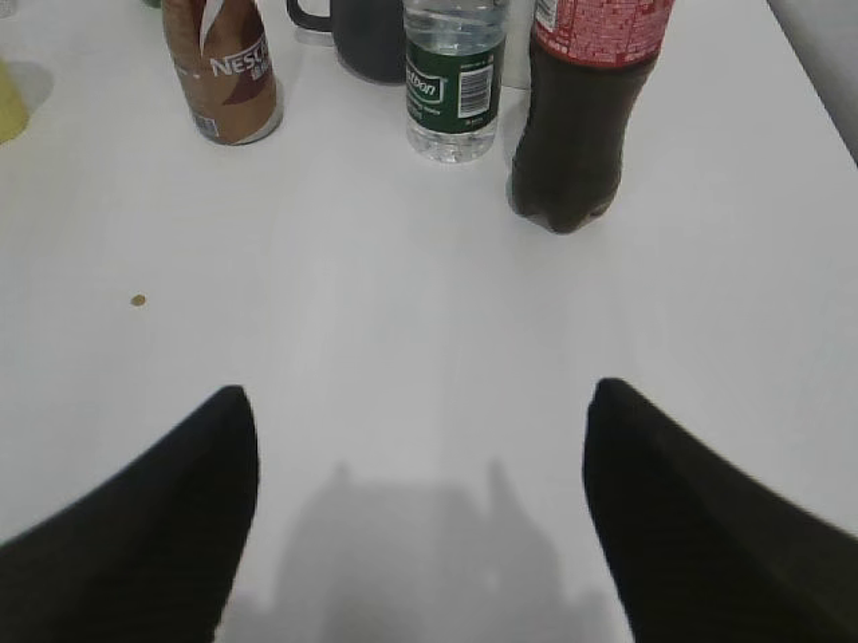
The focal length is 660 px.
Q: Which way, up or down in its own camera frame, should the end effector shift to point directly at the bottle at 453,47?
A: Up
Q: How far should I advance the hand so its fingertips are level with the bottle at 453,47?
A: ~0.265 metres
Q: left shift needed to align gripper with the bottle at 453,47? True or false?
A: False
